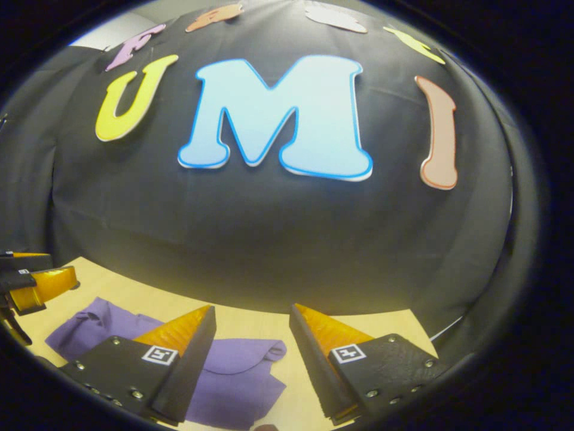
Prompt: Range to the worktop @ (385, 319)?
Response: 379 millimetres

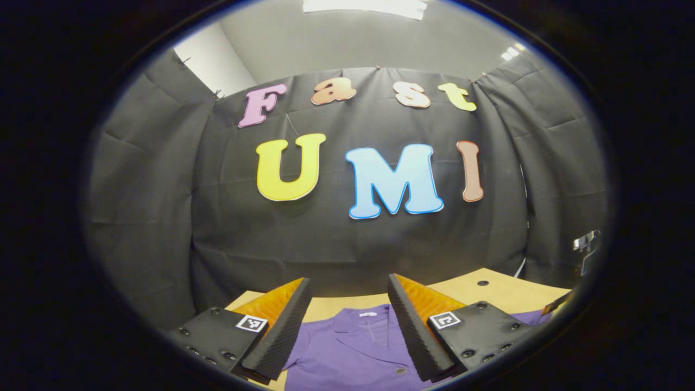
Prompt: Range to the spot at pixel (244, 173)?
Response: 787 millimetres

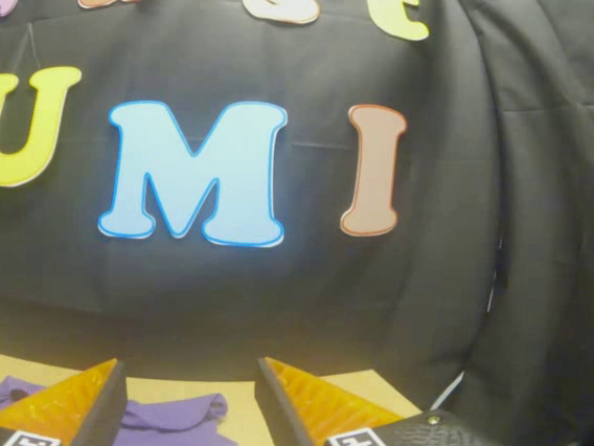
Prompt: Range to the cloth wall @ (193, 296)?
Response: 596 millimetres

